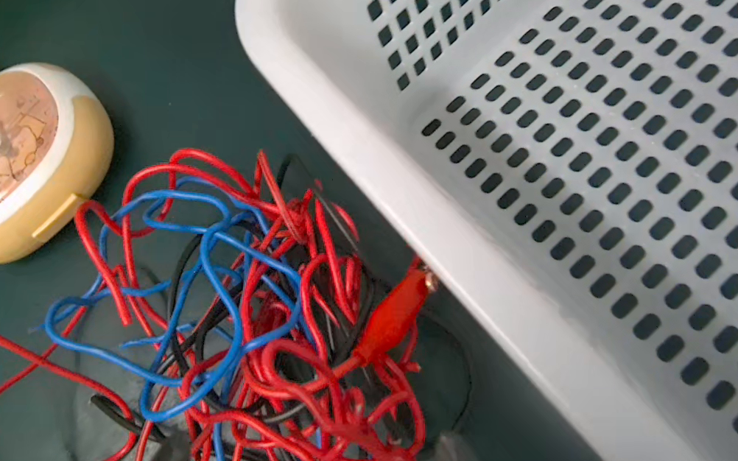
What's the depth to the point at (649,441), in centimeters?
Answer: Depth: 11.1 centimeters.
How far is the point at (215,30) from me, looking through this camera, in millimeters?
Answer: Roughly 291 millimeters from the viewpoint.
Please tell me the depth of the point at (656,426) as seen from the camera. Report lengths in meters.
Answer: 0.111 meters.
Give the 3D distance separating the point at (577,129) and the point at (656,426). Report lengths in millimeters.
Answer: About 148 millimeters, straight-line.
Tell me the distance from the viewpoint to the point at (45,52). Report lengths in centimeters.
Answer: It's about 30.9 centimeters away.
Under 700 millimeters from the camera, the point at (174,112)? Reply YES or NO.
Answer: YES
